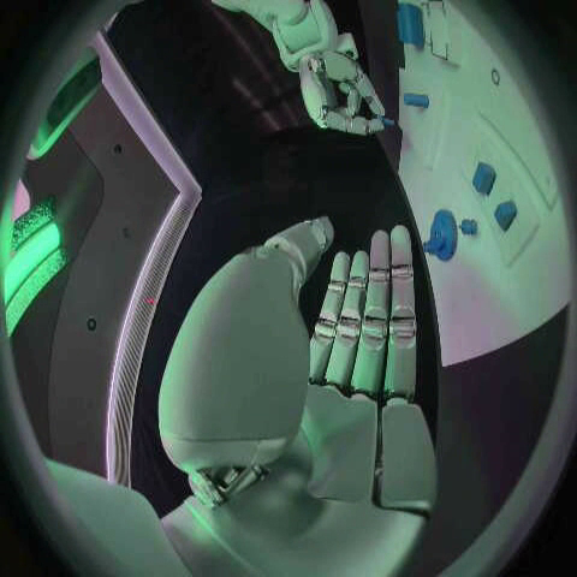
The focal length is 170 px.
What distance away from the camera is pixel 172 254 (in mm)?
1409

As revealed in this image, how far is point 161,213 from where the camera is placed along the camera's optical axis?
1.29 m

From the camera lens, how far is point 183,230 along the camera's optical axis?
1485 millimetres

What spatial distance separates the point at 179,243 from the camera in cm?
146.3

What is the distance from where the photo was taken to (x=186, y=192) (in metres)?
1.49

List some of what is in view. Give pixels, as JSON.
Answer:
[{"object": "board", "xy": [517, 185]}]

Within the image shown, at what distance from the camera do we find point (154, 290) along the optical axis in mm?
1268

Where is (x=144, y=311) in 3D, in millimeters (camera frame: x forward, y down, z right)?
(1186, 178, -1388)

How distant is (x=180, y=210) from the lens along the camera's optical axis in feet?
4.75

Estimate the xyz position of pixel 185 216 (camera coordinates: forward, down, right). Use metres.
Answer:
(1.498, -0.629, -1.134)

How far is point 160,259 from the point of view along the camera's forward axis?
131.1cm
